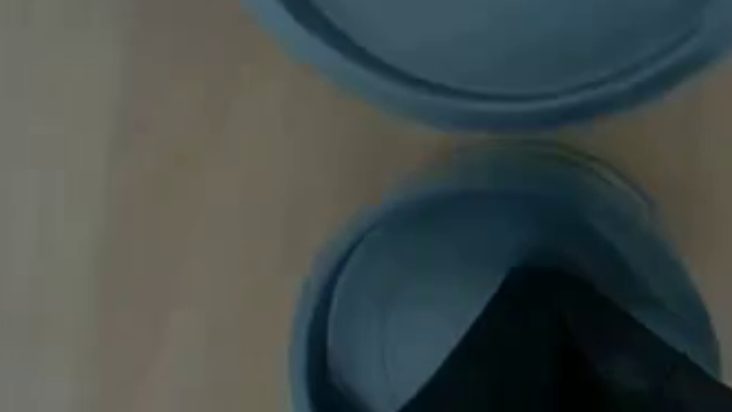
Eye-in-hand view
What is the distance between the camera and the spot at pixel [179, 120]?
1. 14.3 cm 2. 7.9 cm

1

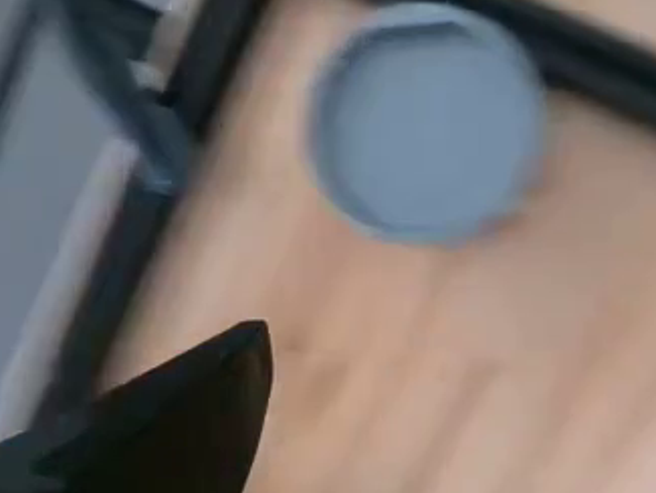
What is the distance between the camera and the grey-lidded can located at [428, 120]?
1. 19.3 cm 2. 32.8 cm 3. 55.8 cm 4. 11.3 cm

1

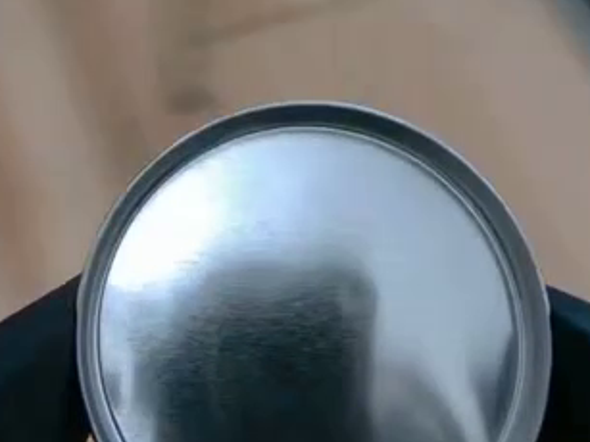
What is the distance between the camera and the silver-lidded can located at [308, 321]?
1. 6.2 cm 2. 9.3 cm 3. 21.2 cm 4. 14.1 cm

2

